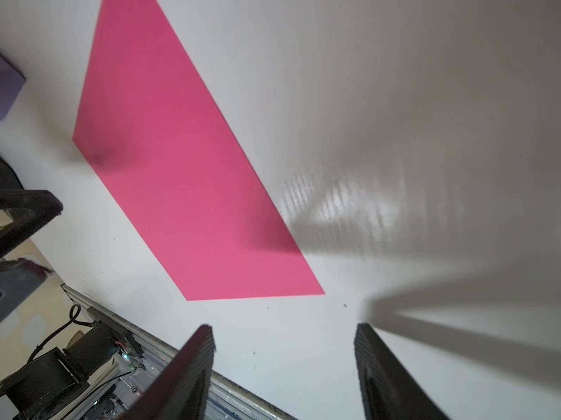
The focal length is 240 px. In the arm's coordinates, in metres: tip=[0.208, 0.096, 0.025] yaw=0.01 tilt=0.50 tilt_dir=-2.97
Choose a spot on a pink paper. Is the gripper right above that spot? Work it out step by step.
Pink paper: pixel (153, 137)
Where the gripper would land: (304, 296)
Error right in the image ≈ -0.080 m
Error up in the image ≈ 0.061 m
Image right, in the arm's axes = (cos(yaw), sin(yaw)) = (cos(0.01), sin(0.01)) = (1.000, 0.010)
Image up, in the arm's axes = (-sin(yaw), cos(yaw)) = (-0.010, 1.000)
Move = error right * image right + error up * image up = -0.080 * (1.000, 0.010) + 0.061 * (-0.010, 1.000) = (-0.081, 0.060) m
Goal = tip + move = (0.208, 0.096) + (-0.081, 0.060) = (0.127, 0.156) m
Distance to move = sqrt((-0.081)^2 + 0.060^2) = 0.101 m
Lined up (within 0.02 m)? 0.101 >= 0.02, so no
